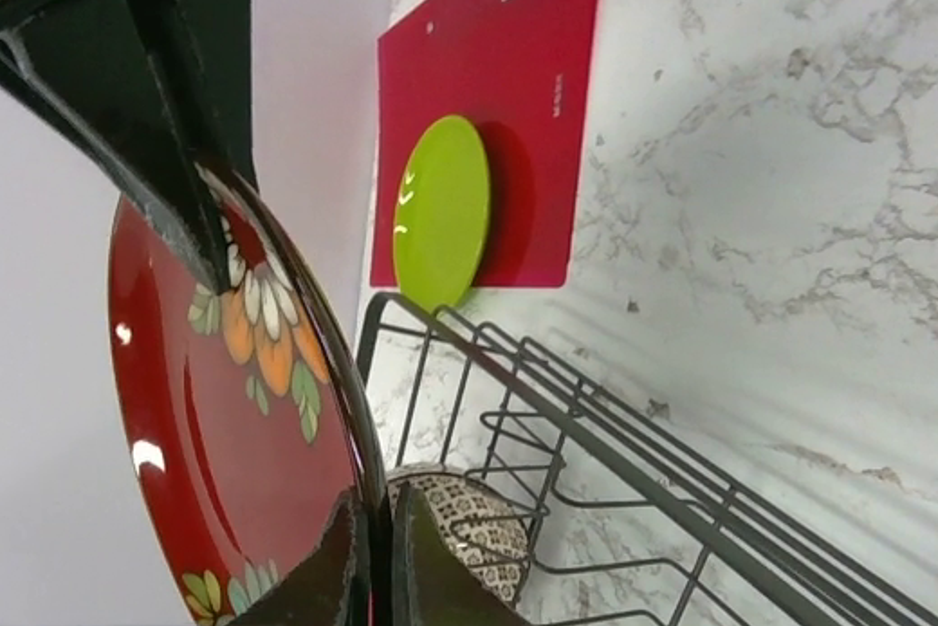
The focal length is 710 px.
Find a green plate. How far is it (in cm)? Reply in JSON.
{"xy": [444, 192], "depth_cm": 54.7}
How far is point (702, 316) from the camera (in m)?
0.330
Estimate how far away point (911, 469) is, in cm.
24.6
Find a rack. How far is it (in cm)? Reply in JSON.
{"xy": [605, 487], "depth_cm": 38.8}
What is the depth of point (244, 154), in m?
0.163
